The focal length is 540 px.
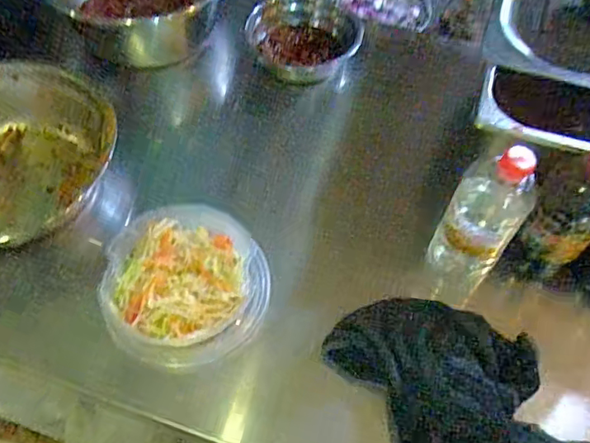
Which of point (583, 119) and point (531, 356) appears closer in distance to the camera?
point (531, 356)

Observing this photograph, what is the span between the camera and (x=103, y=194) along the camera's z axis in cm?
68.4

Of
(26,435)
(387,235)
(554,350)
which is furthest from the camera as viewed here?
(26,435)

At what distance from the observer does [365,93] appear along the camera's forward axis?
0.80m

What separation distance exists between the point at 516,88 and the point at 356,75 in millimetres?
230

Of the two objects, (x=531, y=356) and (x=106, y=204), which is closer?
(x=531, y=356)

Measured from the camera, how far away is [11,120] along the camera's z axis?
2.257ft

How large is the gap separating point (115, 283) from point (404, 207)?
45.3cm

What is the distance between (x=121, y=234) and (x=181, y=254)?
0.222 ft

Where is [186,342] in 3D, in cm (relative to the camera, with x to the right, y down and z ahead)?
(-10.6, 11.9, 53.1)

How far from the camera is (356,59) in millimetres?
779

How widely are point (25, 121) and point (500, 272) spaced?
61.3cm

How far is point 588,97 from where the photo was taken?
0.62m

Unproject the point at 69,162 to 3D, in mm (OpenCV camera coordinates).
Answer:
(-289, -76, 695)

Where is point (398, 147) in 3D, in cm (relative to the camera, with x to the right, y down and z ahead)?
(15.3, -10.9, 80.1)

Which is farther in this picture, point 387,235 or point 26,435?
point 26,435

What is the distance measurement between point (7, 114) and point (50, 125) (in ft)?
0.17

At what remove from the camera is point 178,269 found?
56.4 cm

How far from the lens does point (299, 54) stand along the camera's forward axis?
79.3 centimetres

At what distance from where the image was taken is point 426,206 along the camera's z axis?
798mm

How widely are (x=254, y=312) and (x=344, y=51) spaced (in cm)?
41.1

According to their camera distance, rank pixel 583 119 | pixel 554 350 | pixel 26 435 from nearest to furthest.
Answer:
pixel 583 119, pixel 554 350, pixel 26 435

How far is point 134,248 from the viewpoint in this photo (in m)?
0.58
